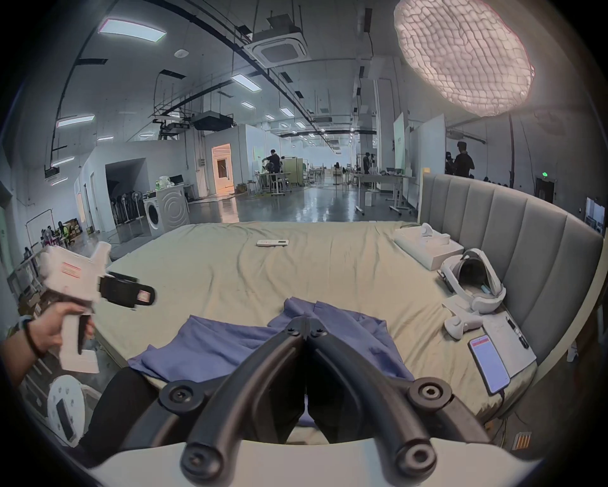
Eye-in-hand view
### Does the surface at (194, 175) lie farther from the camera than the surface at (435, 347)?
Yes.

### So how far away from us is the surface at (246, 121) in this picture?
633.5 cm.

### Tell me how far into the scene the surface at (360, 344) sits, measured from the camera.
34.8 cm.

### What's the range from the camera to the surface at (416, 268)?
60.2 cm.

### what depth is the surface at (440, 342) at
30.5 cm.

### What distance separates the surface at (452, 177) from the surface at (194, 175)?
834.5 cm.

